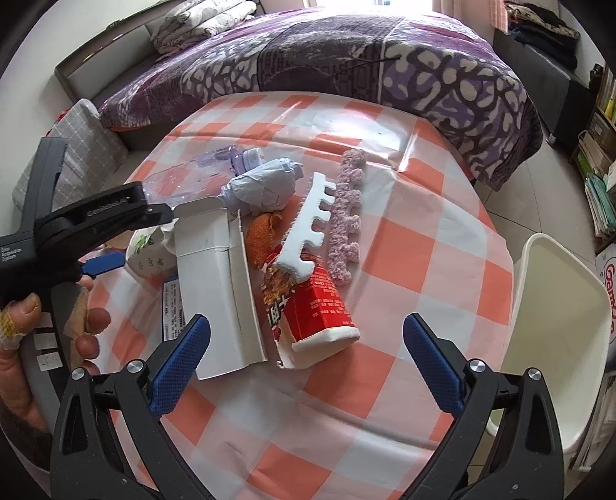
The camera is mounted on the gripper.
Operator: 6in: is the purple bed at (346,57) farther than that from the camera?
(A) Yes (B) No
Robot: (A)
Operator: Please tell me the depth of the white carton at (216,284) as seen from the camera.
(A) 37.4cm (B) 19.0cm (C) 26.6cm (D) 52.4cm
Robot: (B)
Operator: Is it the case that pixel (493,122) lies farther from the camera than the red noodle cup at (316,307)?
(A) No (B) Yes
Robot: (B)
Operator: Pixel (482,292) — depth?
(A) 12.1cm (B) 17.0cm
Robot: (B)
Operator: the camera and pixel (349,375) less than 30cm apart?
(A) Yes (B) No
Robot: (A)
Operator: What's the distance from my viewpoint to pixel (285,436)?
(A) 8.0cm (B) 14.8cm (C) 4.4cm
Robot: (B)
